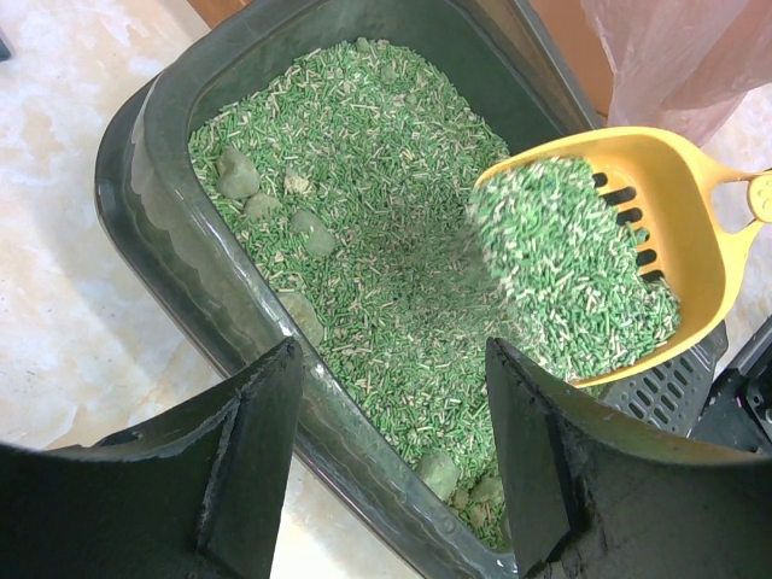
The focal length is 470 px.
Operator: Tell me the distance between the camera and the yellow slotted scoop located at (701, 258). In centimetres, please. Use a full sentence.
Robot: The yellow slotted scoop is at a depth of 21.0 cm.
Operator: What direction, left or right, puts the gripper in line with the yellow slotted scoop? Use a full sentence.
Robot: Aligning the TCP with the yellow slotted scoop requires a shift to the right.
